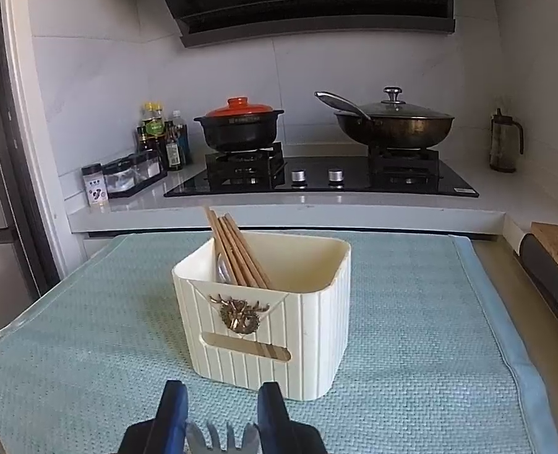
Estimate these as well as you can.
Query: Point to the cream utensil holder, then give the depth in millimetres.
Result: 264,318, 322 mm
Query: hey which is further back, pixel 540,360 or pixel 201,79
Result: pixel 201,79
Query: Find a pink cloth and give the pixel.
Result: I can't tell, because I don't see any pink cloth.
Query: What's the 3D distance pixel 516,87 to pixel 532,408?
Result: 1025 mm
